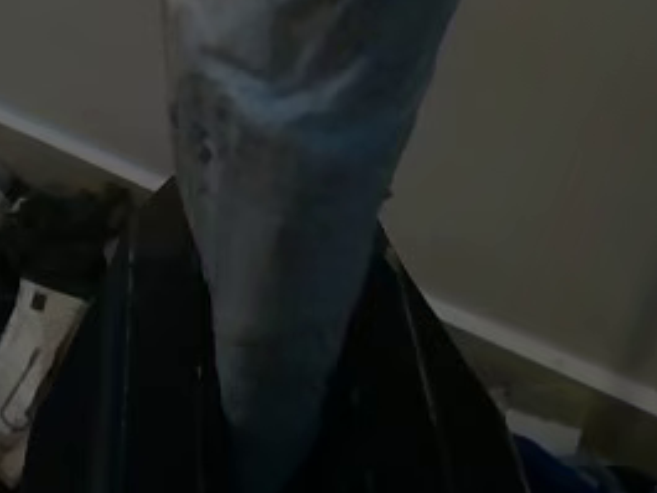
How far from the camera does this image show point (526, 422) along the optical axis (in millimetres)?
818

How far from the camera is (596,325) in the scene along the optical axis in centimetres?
74.4

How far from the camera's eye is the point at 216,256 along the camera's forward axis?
0.064 metres

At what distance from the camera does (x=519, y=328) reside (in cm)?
77.9

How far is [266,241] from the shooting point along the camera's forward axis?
0.204ft

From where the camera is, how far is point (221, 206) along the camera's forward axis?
62 millimetres

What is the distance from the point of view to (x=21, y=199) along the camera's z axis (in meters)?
0.876
